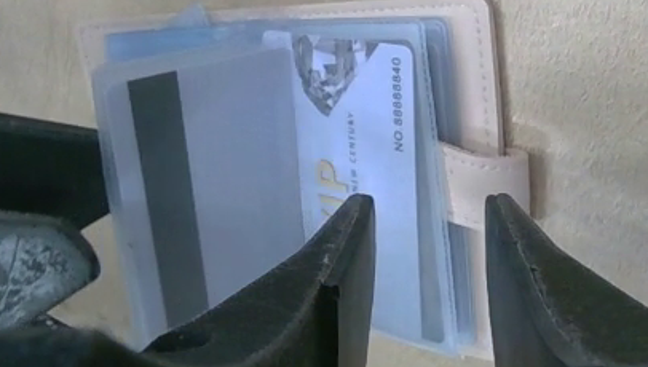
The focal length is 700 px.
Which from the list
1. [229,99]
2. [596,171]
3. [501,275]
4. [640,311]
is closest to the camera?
[640,311]

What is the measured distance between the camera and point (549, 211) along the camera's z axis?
174 millimetres

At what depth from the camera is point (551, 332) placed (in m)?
0.074

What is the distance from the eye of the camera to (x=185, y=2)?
22.8 cm

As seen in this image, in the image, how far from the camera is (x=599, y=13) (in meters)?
0.149

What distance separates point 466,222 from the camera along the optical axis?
0.586 feet

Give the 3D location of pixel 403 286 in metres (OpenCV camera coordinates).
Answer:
(0.023, 0.029, 0.198)

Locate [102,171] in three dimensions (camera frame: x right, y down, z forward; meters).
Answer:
(-0.052, -0.003, 0.178)

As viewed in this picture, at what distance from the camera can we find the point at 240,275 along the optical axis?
0.199 metres

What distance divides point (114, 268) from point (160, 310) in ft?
0.437

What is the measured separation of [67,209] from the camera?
0.182 m

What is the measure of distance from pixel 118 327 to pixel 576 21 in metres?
0.245

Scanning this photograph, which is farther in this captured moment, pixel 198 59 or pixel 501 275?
pixel 198 59

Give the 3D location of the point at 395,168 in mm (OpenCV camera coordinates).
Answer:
(20, -4, 188)

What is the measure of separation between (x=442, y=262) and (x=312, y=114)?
0.056 m

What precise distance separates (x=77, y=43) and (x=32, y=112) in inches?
1.93

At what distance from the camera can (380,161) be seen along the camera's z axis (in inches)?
7.49

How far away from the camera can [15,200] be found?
0.593 feet

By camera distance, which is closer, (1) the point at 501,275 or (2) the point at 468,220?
(1) the point at 501,275

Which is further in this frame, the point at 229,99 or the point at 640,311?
the point at 229,99

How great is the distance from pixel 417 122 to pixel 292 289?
9.4cm

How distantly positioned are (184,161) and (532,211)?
0.089m

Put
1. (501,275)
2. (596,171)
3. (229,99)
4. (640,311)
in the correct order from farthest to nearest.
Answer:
(229,99) → (596,171) → (501,275) → (640,311)
